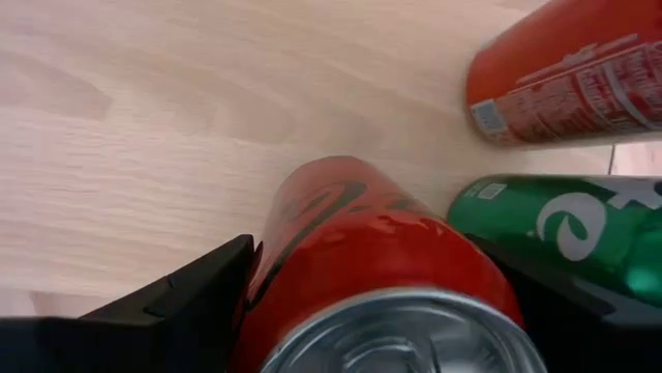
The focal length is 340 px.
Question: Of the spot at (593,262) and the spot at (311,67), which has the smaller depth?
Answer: spot at (593,262)

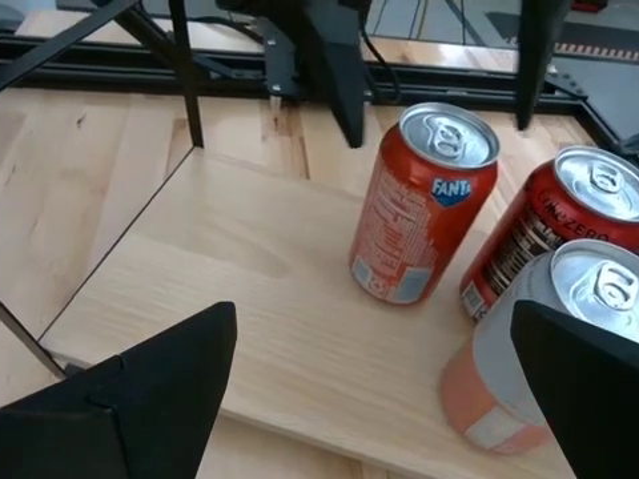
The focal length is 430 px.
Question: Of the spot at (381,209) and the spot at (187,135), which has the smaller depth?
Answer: spot at (381,209)

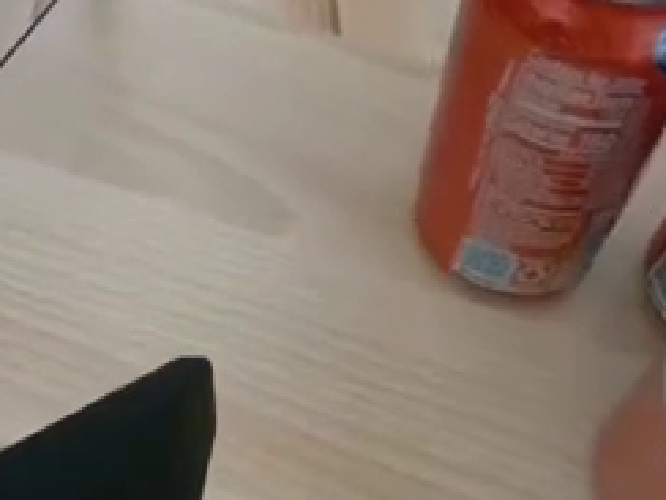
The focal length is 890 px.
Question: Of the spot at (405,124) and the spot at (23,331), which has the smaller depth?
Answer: spot at (23,331)

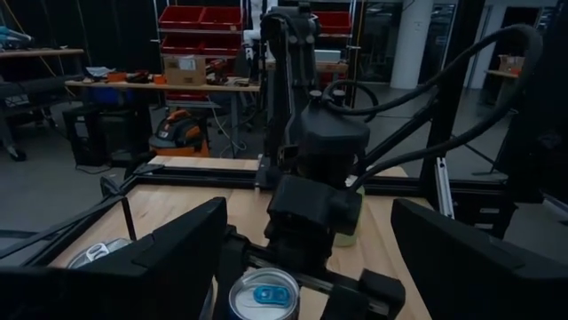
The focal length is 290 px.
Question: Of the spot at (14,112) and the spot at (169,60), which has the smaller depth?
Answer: spot at (169,60)

